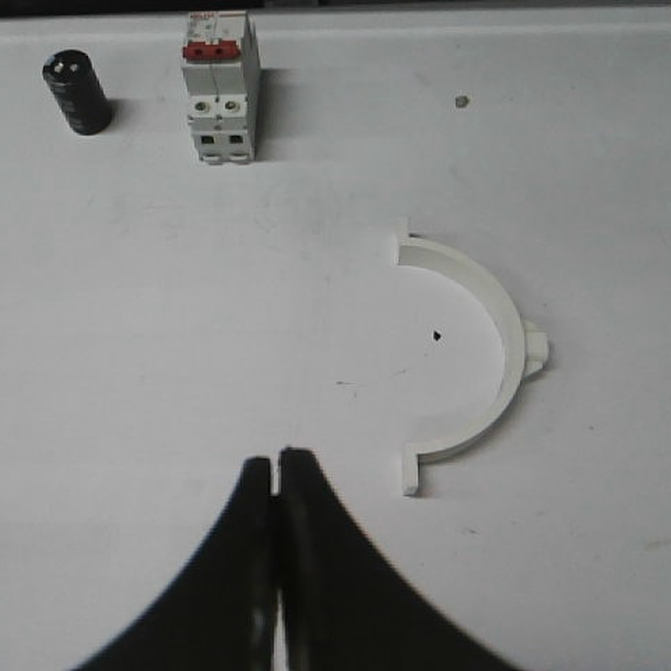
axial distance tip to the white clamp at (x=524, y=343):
22 cm
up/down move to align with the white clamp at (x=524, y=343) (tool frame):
6 cm down
